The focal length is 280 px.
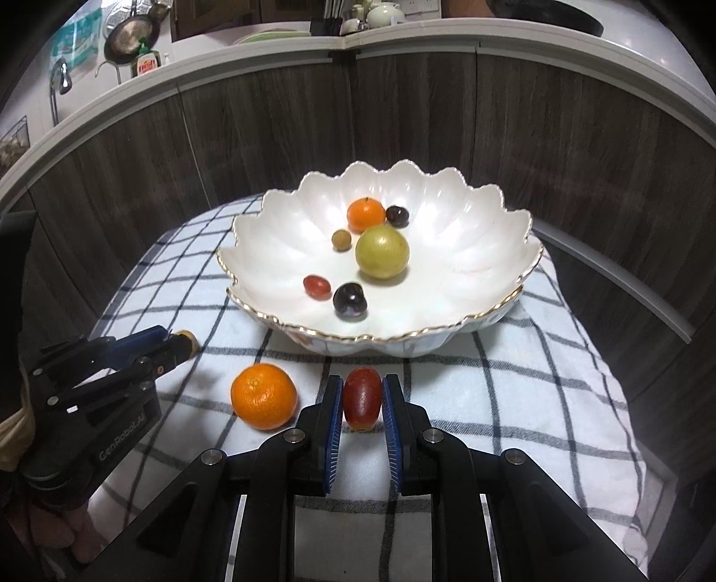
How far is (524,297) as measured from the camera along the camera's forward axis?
22.8 centimetres

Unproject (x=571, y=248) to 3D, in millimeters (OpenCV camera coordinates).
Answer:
(397, -114, 403)

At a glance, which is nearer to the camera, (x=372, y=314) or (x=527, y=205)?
(x=372, y=314)

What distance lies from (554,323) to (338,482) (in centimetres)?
21.4

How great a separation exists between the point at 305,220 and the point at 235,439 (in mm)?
252

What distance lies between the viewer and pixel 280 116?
52.6cm

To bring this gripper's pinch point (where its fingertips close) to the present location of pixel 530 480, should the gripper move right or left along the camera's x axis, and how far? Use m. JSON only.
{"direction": "right", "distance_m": 0.045}

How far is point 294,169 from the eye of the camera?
2.100 ft

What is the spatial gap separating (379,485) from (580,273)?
1.720 feet

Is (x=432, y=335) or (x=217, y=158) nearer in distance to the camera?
(x=432, y=335)

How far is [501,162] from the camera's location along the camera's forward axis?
1.407ft

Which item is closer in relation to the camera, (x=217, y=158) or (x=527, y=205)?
(x=527, y=205)

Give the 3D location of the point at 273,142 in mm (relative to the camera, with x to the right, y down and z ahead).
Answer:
(-215, -403, 558)

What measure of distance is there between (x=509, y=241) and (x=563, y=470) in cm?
19.7

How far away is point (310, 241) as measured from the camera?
1.021ft

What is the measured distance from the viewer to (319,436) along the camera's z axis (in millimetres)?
80

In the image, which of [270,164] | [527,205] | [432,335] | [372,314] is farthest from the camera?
[270,164]

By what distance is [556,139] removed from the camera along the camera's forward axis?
313 millimetres

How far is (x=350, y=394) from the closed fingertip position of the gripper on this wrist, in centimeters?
1.5

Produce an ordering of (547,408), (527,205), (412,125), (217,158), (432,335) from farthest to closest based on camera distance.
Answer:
(412,125) → (217,158) → (527,205) → (547,408) → (432,335)

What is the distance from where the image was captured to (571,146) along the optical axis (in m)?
0.298

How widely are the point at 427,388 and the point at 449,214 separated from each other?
21.2cm

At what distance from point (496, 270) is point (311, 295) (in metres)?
0.168

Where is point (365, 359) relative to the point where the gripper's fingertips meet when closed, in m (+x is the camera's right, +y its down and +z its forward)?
(0.002, 0.002, 0.076)

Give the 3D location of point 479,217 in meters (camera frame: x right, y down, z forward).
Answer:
(0.129, -0.099, 0.271)

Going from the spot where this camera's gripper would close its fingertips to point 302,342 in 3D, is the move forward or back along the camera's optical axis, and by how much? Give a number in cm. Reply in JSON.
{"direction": "forward", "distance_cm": 2.4}

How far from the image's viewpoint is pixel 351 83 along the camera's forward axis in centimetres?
56.4
